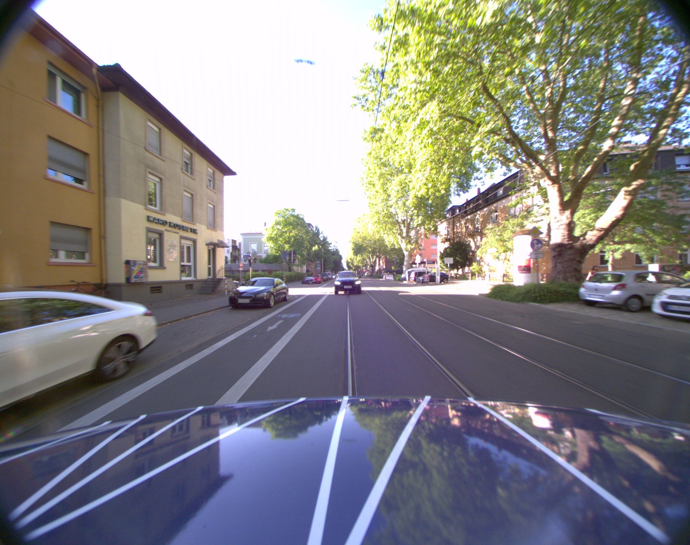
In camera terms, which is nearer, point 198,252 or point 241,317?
point 241,317

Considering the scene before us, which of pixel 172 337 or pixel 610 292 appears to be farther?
pixel 610 292

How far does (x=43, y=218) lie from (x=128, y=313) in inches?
330

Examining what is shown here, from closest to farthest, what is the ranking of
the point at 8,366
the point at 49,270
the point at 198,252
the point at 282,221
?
the point at 8,366 < the point at 49,270 < the point at 198,252 < the point at 282,221

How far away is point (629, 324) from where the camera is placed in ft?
24.9

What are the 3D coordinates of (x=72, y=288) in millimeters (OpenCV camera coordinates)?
(-10673, 520, 9445)

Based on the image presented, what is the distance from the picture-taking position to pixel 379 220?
40.0 m

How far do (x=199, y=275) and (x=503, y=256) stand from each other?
105ft

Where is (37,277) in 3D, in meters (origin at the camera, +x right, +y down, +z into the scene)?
(-10.75, 0.09, 8.42)

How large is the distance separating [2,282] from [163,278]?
5.68 m

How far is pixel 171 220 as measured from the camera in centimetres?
1383

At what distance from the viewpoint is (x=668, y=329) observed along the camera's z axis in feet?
22.4

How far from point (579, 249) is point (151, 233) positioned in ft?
69.5

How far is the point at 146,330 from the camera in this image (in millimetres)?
4393

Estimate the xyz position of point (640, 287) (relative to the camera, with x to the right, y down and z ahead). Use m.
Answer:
(10.62, 0.45, 8.75)

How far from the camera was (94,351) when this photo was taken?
11.1 feet

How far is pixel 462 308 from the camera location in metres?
10.8

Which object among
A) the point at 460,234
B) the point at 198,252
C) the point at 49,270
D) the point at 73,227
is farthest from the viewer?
the point at 460,234

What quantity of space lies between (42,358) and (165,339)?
149 inches

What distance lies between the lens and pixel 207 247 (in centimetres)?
1730

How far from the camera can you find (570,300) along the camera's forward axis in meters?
10.9

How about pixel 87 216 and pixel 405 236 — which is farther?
pixel 405 236

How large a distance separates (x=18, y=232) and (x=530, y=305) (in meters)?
19.8
